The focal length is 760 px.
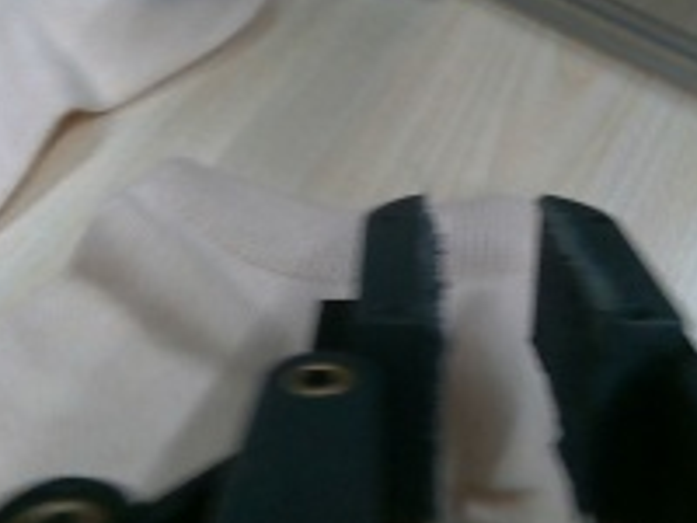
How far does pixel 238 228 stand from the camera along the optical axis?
0.133 meters

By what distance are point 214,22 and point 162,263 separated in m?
0.059

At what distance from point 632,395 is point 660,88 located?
4.53 inches

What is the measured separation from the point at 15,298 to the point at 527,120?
10.6 centimetres

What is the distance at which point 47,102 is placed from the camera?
0.155 meters

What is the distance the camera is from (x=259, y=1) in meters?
0.169

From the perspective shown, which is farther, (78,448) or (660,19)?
(660,19)

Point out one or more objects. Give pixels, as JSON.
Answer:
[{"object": "sock cuff", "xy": [482, 371]}]

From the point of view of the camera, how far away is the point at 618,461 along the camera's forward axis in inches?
2.92

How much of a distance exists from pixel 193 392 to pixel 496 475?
0.054 meters

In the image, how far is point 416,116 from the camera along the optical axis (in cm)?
15.9

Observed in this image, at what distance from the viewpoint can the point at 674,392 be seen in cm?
6.9

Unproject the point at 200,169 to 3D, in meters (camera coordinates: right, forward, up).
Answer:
(-0.028, 0.150, 0.018)

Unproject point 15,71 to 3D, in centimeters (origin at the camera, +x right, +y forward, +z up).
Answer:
(-6.7, 15.7, 3.9)

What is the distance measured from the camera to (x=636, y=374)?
7.2 centimetres

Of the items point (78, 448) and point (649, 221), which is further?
point (649, 221)

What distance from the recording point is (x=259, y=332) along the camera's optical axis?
4.84 inches

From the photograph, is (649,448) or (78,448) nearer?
(649,448)
